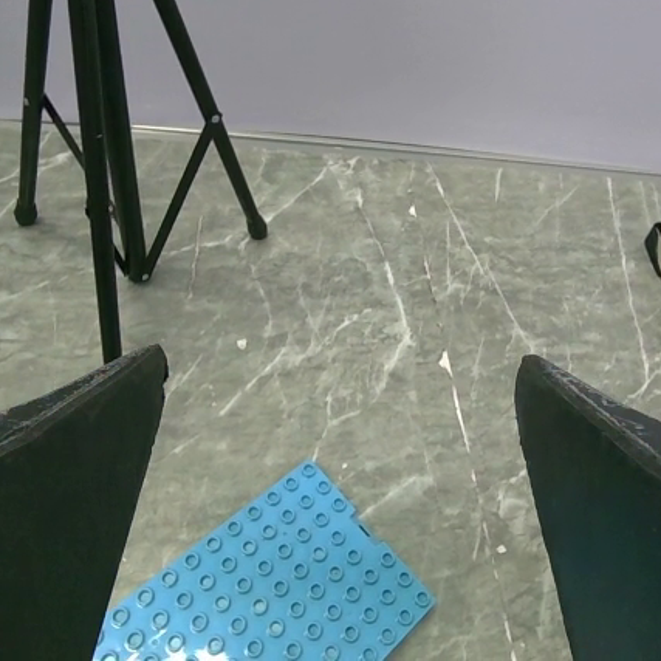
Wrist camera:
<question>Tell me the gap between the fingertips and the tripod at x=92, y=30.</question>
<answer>Roughly 0.279 m.</answer>
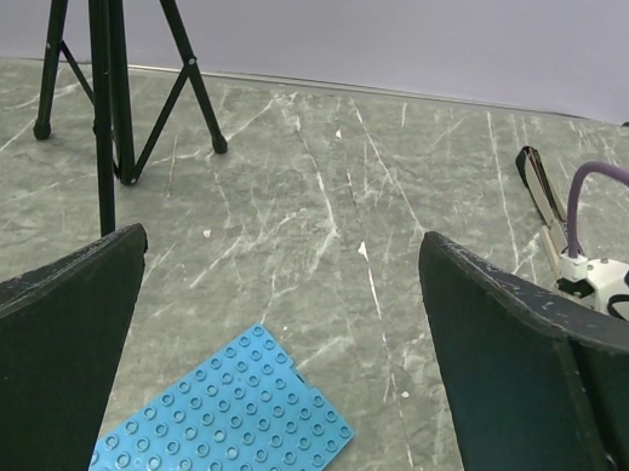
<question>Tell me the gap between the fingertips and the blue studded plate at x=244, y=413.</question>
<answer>Roughly 0.295 m.</answer>
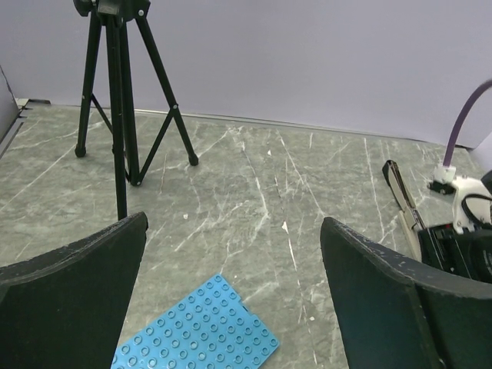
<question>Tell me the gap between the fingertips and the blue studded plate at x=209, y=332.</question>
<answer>Roughly 0.293 m.</answer>
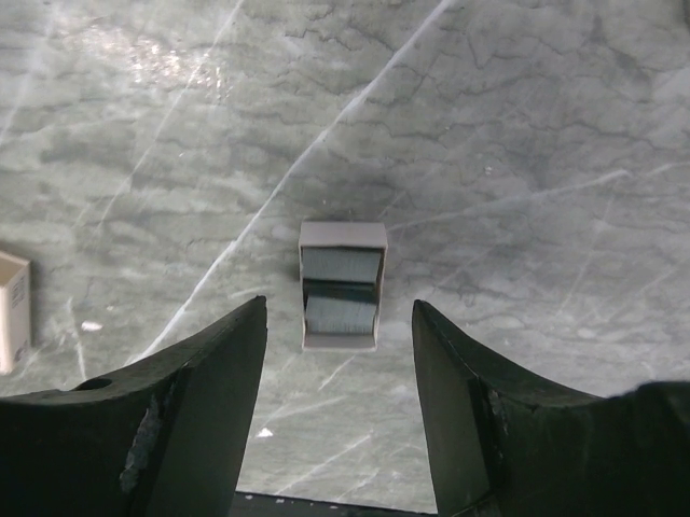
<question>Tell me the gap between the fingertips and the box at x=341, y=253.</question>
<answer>Roughly 0.020 m.</answer>
